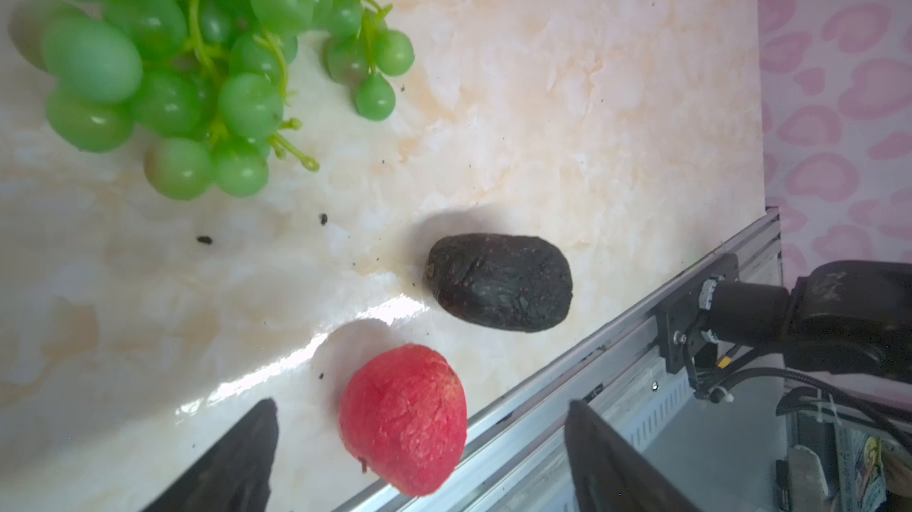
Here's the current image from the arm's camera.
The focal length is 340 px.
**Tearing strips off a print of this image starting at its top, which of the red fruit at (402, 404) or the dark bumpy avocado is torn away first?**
the dark bumpy avocado

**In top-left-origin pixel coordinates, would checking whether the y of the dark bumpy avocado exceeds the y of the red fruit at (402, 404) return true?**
no

